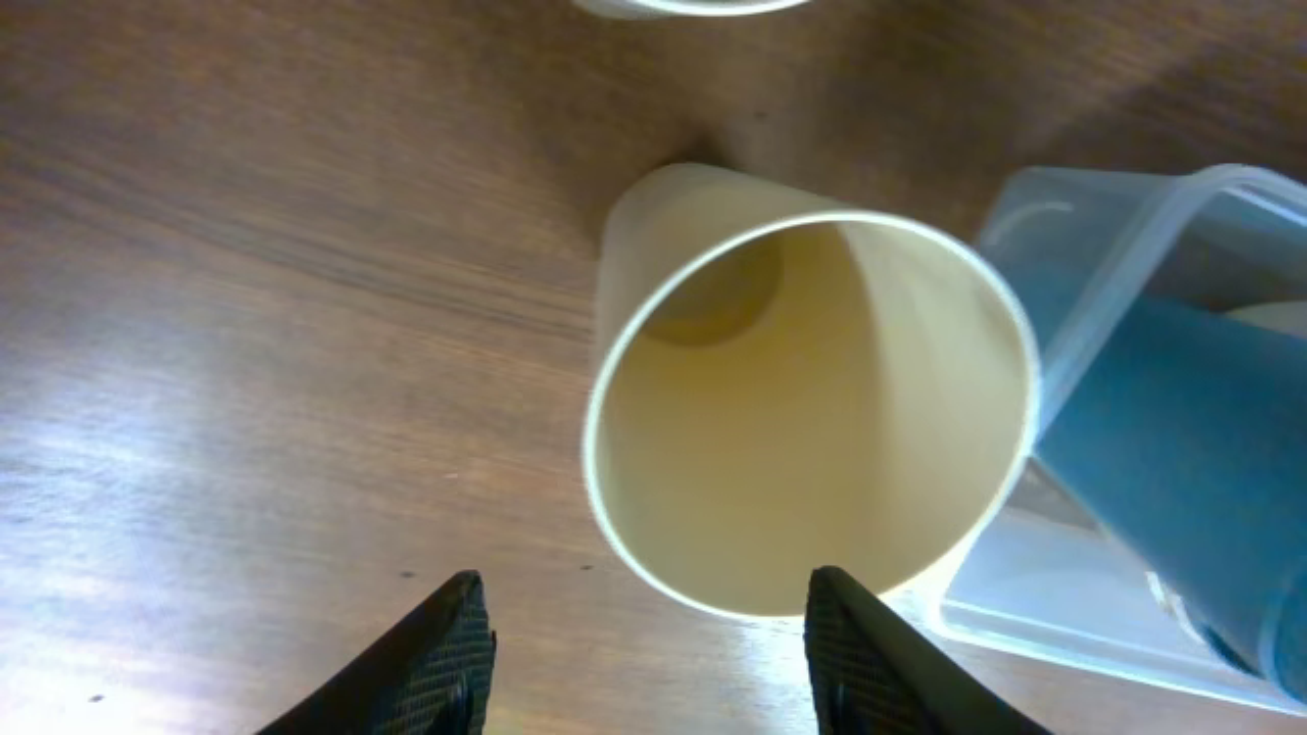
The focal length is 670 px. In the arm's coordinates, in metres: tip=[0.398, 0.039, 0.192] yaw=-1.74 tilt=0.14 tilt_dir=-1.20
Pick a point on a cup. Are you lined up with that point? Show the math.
Cup: at (809, 411)
Going straight down, the gripper lands at: (600, 269)
Offset right in the image ≈ 0.063 m
Offset up in the image ≈ -0.025 m
Image right, in the arm's axes = (cos(yaw), sin(yaw)) = (cos(-1.74), sin(-1.74)) = (-0.168, -0.986)
Image up, in the arm's axes = (-sin(yaw), cos(yaw)) = (0.986, -0.168)
Move = offset right * image right + offset up * image up = 0.063 * (-0.168, -0.986) + (-0.025) * (0.986, -0.168) = (-0.035, -0.058) m
New position = tip + move = (0.398, 0.039) + (-0.035, -0.058) = (0.363, -0.019) m
Distance to move = sqrt((-0.035)^2 + (-0.058)^2) = 0.068 m
Lined up (within 0.02 m)? 0.068 >= 0.02, so no
